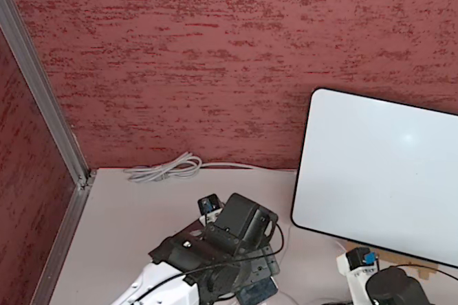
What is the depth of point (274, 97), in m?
1.097
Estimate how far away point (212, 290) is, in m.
0.568
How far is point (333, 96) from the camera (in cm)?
95.3
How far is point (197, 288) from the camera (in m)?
0.541
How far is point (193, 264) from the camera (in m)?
0.550
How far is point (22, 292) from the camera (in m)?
1.022
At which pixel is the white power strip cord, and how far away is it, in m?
(186, 161), 1.220 m
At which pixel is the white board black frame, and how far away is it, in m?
(421, 183), 0.918 m
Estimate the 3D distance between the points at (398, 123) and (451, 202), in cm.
17.9
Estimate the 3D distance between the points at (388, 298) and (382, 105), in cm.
44.8
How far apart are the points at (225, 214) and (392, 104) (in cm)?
45.7
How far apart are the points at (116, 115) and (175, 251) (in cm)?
69.7
